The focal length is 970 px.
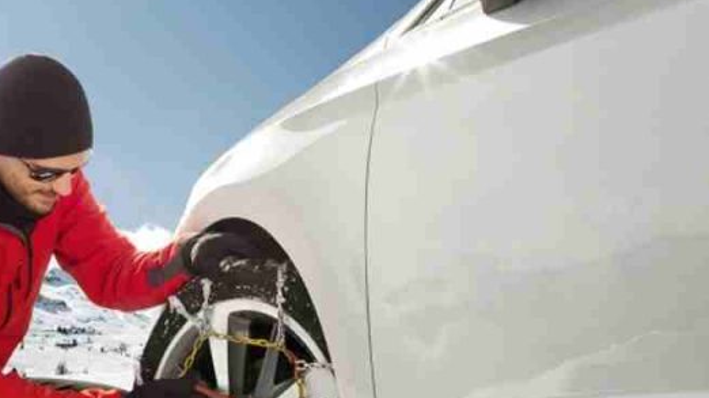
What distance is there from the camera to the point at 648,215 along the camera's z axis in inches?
55.0

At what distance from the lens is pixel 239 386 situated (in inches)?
86.1

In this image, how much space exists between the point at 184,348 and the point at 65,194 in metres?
0.61

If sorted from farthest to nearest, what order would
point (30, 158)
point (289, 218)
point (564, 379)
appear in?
point (30, 158) → point (289, 218) → point (564, 379)

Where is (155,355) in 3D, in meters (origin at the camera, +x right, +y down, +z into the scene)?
(-0.50, 0.39, 2.38)

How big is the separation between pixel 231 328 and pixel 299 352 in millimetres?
234

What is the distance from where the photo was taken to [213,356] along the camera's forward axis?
7.33ft

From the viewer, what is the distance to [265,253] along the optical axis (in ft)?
7.19

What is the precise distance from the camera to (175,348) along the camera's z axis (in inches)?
92.2

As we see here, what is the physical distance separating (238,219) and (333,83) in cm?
40

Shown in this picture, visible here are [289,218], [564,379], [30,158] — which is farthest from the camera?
[30,158]

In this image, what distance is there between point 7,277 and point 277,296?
0.95 m

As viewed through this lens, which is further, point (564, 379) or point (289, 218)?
point (289, 218)

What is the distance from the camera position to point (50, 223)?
2825mm

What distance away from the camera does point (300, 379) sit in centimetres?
202

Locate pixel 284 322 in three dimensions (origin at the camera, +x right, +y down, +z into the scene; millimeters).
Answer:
(-150, 265, 2057)

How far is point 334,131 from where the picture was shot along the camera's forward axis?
77.5 inches

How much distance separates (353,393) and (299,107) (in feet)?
2.20

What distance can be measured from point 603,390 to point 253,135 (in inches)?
45.2

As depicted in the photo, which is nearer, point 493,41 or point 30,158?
point 493,41

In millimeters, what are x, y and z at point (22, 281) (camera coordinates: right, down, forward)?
(-947, 235, 2671)

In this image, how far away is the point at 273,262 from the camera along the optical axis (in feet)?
6.96
